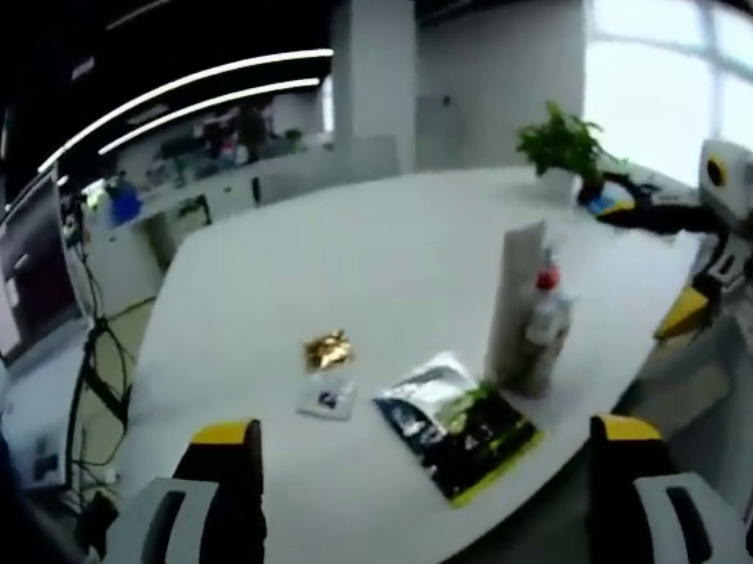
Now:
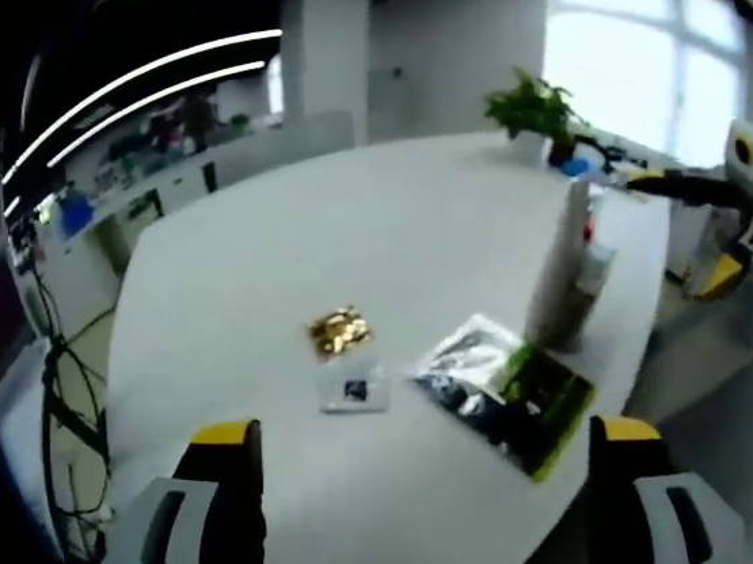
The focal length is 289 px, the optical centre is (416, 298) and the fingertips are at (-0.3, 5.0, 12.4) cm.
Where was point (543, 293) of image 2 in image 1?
[496, 339]
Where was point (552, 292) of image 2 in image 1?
[503, 339]
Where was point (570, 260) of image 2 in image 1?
[518, 310]
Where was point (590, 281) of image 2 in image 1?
[539, 332]
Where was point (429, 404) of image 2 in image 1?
[382, 422]
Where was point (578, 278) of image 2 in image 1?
[528, 328]
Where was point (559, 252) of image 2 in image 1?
[504, 301]
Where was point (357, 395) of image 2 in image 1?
[328, 404]
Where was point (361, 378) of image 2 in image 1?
[335, 391]
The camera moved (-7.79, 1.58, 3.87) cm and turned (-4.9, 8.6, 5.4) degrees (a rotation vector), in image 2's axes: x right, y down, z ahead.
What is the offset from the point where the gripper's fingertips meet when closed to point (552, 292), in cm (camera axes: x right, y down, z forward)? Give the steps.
In image 1: (503, 339)
Lens distortion: too large to triangulate
Estimated depth ~ 23.9 cm
Right of the camera ~ 12.2 cm
Down from the camera ~ -0.6 cm
From the fingertips = (right, down, depth) - fingertips = (12.2, -0.6, 23.9) - (-0.3, 5.0, 12.4) = (12.5, -5.6, 11.5) cm
Would closing now pinch that exact spot? no
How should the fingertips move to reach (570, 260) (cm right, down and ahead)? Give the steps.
In image 1: (518, 310)
Lens distortion: too large to triangulate
Estimated depth ~ 21.4 cm
Right of the camera ~ 12.7 cm
Down from the camera ~ -3.1 cm
From the fingertips = (right, down, depth) - fingertips = (12.7, -3.1, 21.4) - (-0.3, 5.0, 12.4) = (13.0, -8.1, 9.0) cm
Would closing now pinch that exact spot? no
